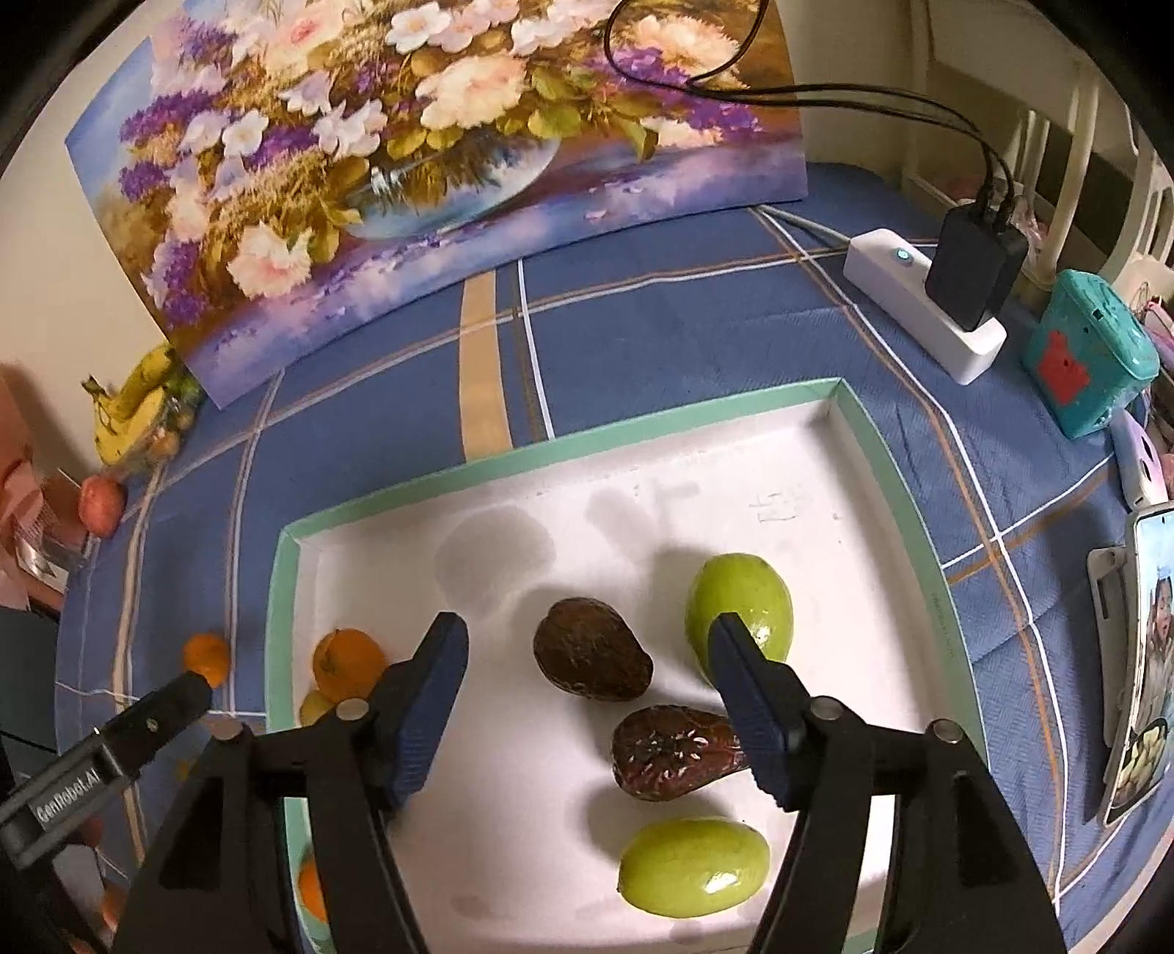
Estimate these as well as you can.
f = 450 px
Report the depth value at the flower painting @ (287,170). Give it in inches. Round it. Looks like 8 inches.
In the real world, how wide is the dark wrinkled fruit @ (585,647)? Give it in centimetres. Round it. I'd put it at 4 centimetres.
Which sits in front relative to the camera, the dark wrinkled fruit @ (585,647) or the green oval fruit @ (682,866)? The green oval fruit is nearer the lens.
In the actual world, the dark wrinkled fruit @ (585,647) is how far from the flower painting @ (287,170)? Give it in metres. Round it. About 0.37 metres, straight-line.
